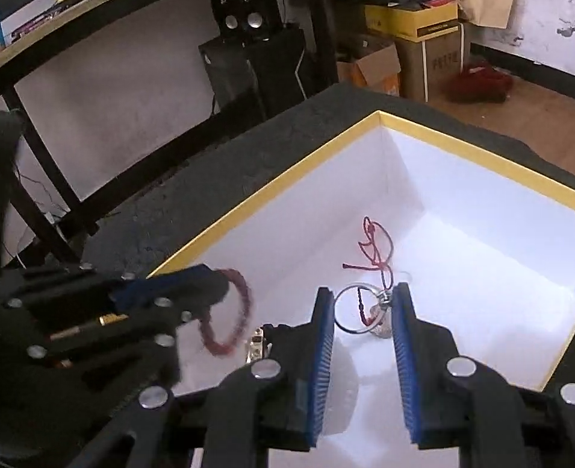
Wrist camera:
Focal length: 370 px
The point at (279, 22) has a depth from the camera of 1.02m.
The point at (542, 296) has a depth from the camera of 0.27m.
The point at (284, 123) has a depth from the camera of 0.57m.
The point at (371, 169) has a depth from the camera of 0.36m.
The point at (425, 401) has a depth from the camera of 0.07m.
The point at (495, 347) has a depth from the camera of 0.25m.
